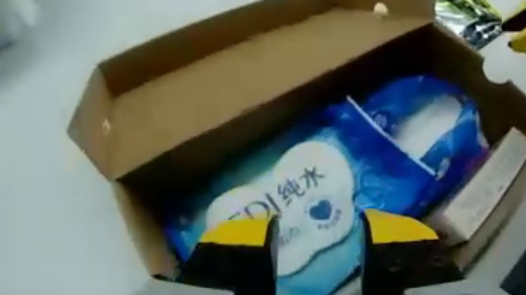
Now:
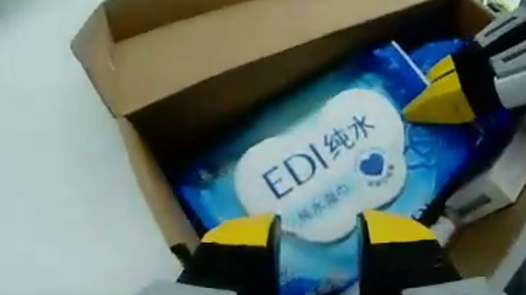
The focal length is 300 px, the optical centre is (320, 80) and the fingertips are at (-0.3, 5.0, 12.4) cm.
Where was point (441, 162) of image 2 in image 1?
[391, 205]
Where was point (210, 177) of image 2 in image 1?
[187, 221]
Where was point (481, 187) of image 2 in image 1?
[436, 224]
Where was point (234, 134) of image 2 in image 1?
[206, 184]
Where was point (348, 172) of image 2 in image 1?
[298, 217]
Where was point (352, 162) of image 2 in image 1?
[302, 208]
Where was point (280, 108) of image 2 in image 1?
[244, 160]
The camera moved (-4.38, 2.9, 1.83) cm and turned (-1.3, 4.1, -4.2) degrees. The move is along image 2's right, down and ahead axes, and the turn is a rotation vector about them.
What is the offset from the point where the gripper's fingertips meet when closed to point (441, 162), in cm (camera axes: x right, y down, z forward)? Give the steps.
Match in image 1: (391, 205)
Lens distortion: significant, but it mostly cancels in the depth
With the camera's turn undone = (391, 205) rotated by (1.3, -4.1, 4.2) degrees = (359, 199)
Shift in x = 359 − 441 = -82 px
Pixels from centre = 359 − 320 = 39 px
Depth = (focal length × move right − pixels from centre × move ahead) ÷ shift = (300 × (-4.38) − 39 × 1.83) ÷ (-82) = (-1314 − 71.37) ÷ (-82) = -1385.37 ÷ (-82) = 16.9 cm
Right of the camera ≈ 7.4 cm
Down from the camera ≈ 5.0 cm
From the fingertips = (right, down, depth) − fingertips = (7.4, 5.0, 16.9) − (-0.3, 5.0, 12.4) = (7.7, 0.0, 4.5) cm
Would the fingertips close on that exact spot? no
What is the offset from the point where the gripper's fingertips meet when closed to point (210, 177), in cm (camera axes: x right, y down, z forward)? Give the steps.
Match in image 1: (187, 221)
Lens distortion: too large to triangulate
Depth ≈ 15.5 cm
Right of the camera ≈ -6.2 cm
Down from the camera ≈ 5.5 cm
From the fingertips = (right, down, depth) − fingertips = (-6.2, 5.5, 15.5) − (-0.3, 5.0, 12.4) = (-5.9, 0.5, 3.1) cm
Would the fingertips close on that exact spot? no
